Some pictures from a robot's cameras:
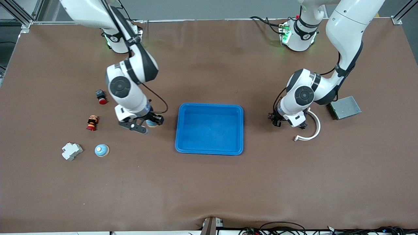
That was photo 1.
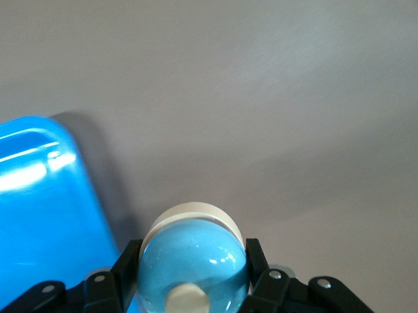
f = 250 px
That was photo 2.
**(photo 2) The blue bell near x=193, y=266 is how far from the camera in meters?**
0.113m.

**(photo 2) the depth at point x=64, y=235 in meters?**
0.263m.

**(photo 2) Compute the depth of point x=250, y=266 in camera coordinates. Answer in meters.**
0.130m.

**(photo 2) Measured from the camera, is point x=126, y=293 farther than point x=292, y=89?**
No.

